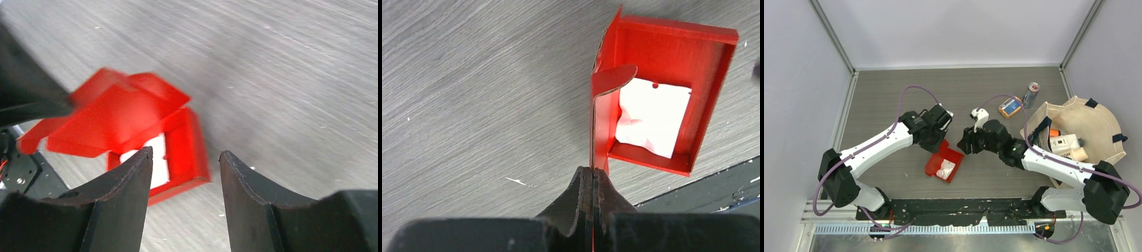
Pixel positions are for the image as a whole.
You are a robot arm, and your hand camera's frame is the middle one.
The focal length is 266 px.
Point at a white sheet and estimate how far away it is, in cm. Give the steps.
Position in the image: (652, 117)
Endpoints: (620, 106), (680, 123)
Apparent size = √((680 − 620)² + (123 − 106)²) = 62 px
Actual size ≈ 5.6 cm
Depth = focal length × actual size ÷ apparent size = 266 × 5.6 ÷ 62 = 24.0 cm
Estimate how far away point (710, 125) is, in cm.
27.3
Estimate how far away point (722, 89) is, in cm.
25.4
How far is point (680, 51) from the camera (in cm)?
19.7
